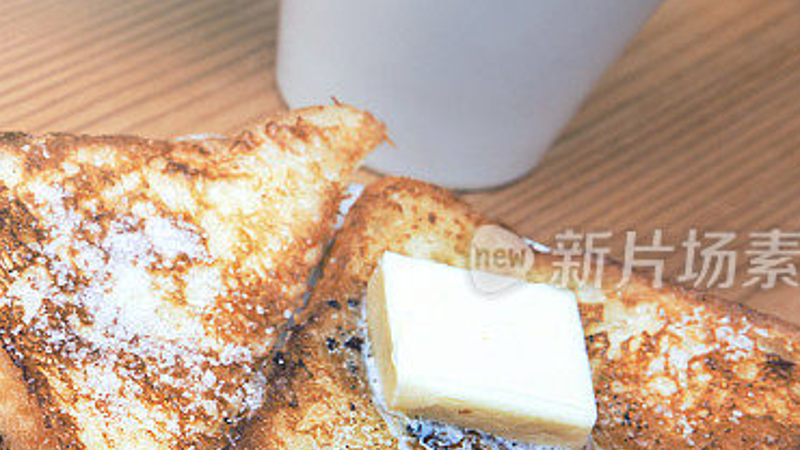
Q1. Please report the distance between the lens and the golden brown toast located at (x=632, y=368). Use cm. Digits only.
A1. 37.4

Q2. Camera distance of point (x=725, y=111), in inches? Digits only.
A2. 17.9

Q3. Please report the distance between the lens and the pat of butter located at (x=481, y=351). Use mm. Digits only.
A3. 352

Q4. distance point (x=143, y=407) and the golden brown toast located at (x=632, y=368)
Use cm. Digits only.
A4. 8.8

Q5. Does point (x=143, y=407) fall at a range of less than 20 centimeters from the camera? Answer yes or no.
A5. no

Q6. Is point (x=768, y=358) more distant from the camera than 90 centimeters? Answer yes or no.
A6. no

